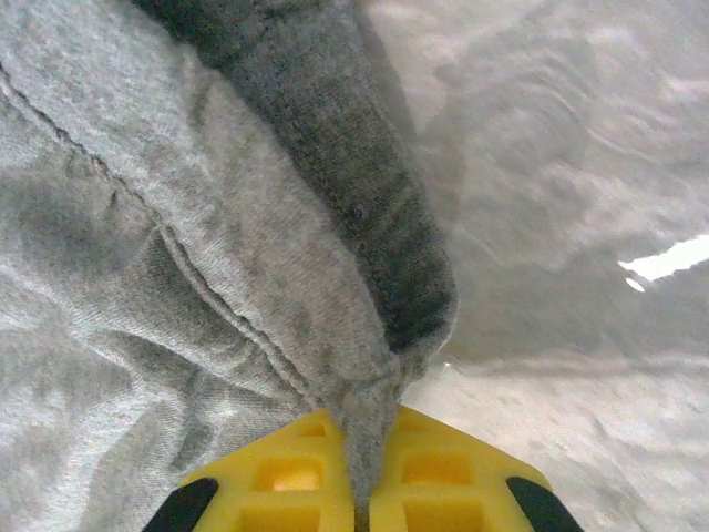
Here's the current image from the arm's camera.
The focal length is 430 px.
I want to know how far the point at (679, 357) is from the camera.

90 millimeters

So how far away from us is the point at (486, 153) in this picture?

89 millimeters

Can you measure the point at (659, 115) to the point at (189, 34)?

99 millimeters

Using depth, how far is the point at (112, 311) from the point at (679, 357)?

132 millimeters

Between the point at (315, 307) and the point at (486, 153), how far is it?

49 millimeters

